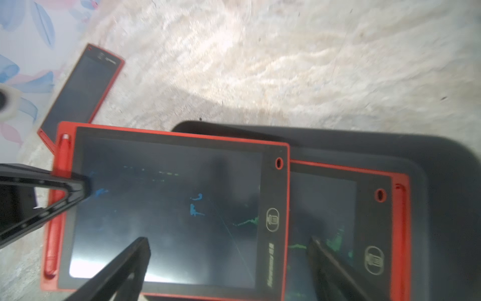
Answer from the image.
Does the tablet @ (196, 192) lie on the left-hand or right-hand side of the gripper?
left
Is the gripper going to be short of the tablet @ (196, 192) even after moving 0.03 meters in the direction it points? Yes or no?
Yes.
